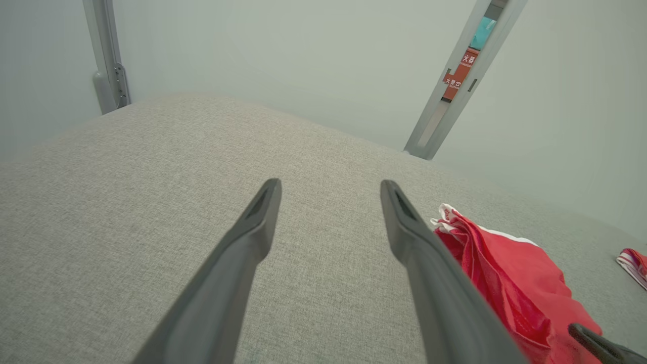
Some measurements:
> How far into the scene is the point at (88, 190), counting from the camera?
(A) 7.1 centimetres
(B) 43.2 centimetres
(C) 13.0 centimetres
(D) 23.7 centimetres
D
> Need the farther of the point at (88, 325) and the point at (239, 154) from the camera.
(A) the point at (239, 154)
(B) the point at (88, 325)
A
> What's the range from the camera to the point at (132, 338)?
(A) 5.2 centimetres
(B) 9.2 centimetres
(C) 28.7 centimetres
(D) 16.2 centimetres
D
